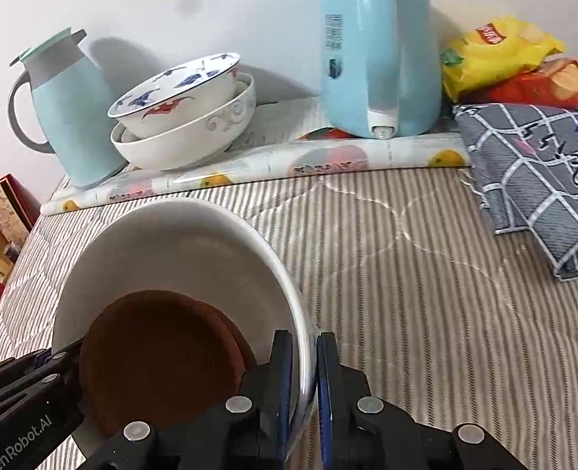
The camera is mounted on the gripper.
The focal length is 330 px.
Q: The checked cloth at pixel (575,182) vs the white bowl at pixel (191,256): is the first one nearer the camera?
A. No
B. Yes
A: A
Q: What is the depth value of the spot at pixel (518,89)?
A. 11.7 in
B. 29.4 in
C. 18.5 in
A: A
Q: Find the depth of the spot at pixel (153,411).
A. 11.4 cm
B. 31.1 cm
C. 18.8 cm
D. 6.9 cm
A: A
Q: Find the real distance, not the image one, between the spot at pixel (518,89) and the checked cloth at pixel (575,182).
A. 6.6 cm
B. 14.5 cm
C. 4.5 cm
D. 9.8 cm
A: B
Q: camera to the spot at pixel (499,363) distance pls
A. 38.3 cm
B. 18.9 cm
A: B
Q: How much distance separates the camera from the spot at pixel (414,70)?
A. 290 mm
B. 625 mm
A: A
